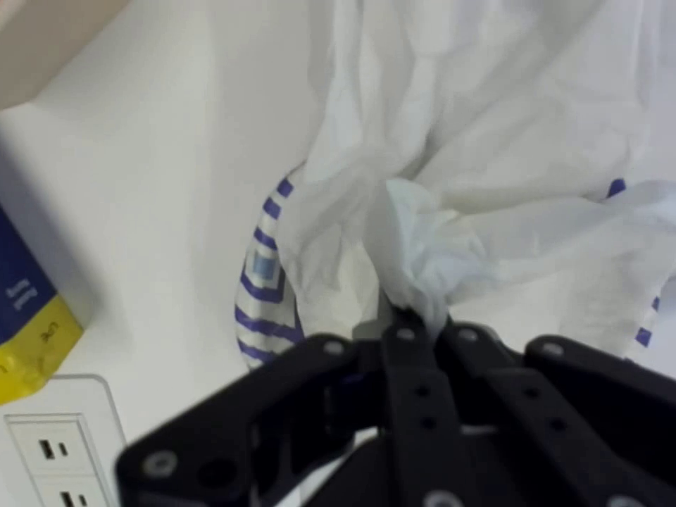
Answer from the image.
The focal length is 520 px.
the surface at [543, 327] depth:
19 centimetres
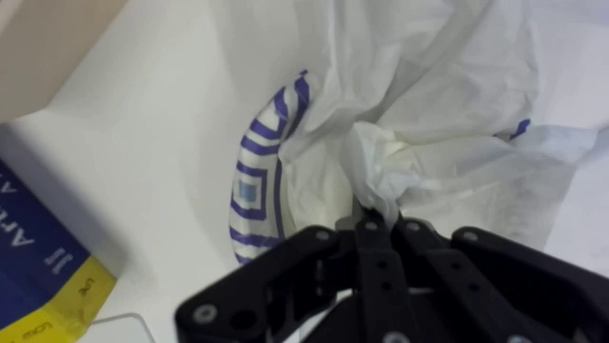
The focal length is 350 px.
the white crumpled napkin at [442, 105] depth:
16 centimetres
